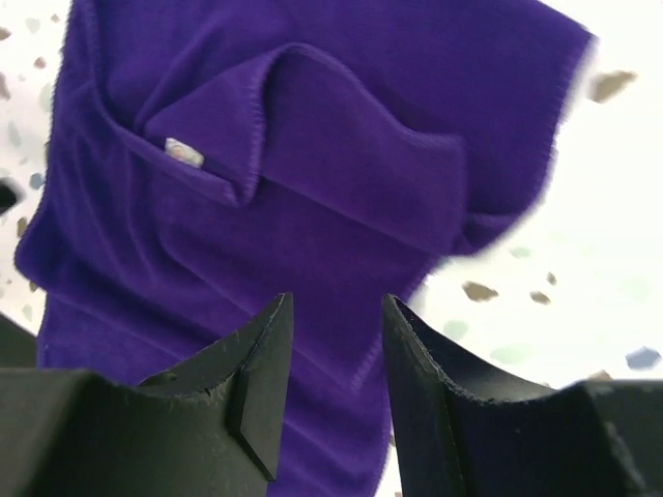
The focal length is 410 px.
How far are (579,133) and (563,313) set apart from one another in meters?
0.094

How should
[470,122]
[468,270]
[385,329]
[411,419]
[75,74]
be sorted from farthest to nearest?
[75,74] > [468,270] > [470,122] > [385,329] > [411,419]

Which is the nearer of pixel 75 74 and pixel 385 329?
pixel 385 329

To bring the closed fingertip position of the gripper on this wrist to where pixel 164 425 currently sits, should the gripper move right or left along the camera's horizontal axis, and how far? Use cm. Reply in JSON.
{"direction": "left", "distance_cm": 1.9}

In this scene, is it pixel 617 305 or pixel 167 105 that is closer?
pixel 617 305

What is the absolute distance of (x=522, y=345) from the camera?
23.1 cm

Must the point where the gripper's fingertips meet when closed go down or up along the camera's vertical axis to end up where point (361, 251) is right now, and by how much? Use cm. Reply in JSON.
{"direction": "up", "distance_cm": 2.0}

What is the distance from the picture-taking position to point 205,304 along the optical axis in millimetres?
280

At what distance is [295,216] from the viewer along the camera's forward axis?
0.811ft

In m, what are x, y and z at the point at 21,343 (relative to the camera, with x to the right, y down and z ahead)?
(-0.284, 0.079, 0.359)

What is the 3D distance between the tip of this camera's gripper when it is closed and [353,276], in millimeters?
96

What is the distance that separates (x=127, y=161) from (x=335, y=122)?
15.2cm

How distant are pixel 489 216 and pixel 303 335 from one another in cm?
12.5

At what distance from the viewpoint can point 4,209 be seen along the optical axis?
202 mm

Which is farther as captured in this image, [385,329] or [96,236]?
[96,236]

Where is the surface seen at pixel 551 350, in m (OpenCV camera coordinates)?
(0.119, 0.054, 0.227)

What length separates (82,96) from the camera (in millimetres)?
273

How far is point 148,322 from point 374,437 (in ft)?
0.583

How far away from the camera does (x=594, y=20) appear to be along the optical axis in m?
0.188

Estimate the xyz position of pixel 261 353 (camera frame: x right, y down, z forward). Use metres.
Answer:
(-0.017, 0.022, 0.090)

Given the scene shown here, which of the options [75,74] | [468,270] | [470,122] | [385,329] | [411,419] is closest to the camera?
[411,419]

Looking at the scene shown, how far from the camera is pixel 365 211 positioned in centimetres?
22.4

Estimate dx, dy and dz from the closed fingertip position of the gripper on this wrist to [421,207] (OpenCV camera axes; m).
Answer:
(0.043, -0.042, 0.058)

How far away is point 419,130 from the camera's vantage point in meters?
0.212

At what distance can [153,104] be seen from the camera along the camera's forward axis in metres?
0.248

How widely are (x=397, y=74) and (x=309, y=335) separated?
6.00 inches

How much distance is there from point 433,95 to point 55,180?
280mm
